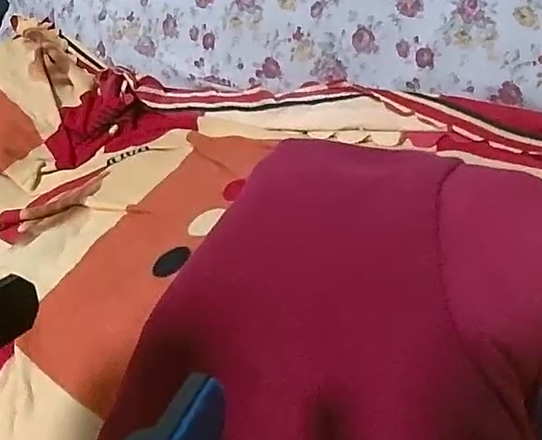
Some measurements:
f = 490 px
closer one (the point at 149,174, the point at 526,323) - the point at 526,323
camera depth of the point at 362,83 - 0.483 metres
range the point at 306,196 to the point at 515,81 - 0.287 metres
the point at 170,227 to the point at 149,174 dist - 0.106 metres
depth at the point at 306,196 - 0.248 metres
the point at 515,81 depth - 0.406 metres
